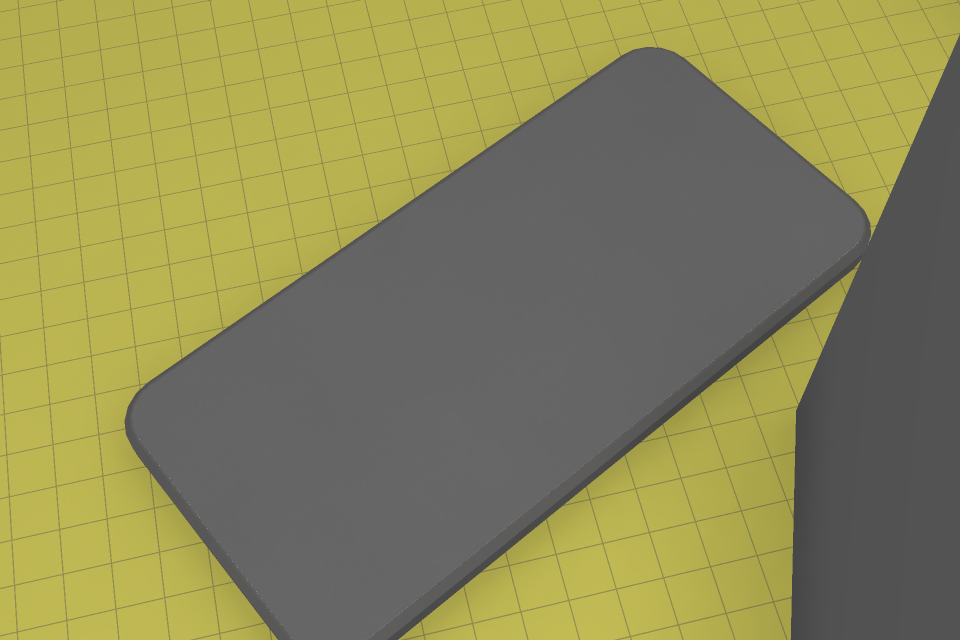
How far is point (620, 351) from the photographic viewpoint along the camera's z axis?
0.909ft

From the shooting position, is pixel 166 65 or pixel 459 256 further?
pixel 166 65

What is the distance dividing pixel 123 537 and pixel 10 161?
10.4 centimetres

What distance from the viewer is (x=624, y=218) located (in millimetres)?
293

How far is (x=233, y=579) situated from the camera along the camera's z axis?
25.6cm

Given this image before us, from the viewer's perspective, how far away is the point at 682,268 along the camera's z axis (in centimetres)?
28.7

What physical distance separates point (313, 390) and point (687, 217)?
92 mm

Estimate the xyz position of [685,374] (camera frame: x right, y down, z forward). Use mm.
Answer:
(43, 11, 274)

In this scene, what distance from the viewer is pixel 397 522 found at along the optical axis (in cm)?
25.9

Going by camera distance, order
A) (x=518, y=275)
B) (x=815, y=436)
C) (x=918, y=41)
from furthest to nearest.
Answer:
(x=918, y=41) → (x=518, y=275) → (x=815, y=436)

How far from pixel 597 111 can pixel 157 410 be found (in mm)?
123

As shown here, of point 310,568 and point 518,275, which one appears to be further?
point 518,275

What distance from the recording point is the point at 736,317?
28.0 centimetres

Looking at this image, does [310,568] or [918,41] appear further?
[918,41]

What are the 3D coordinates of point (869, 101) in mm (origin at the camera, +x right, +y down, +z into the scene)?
(95, -53, 318)

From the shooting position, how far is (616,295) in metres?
0.28

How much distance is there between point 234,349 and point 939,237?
15.7 centimetres

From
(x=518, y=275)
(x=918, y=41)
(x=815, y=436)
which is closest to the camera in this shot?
(x=815, y=436)

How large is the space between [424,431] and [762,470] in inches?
2.80

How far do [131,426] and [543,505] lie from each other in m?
0.09

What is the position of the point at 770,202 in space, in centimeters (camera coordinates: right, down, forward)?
(6.6, -2.7, 29.5)

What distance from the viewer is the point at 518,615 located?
258 mm

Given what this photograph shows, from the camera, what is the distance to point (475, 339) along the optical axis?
0.28 m
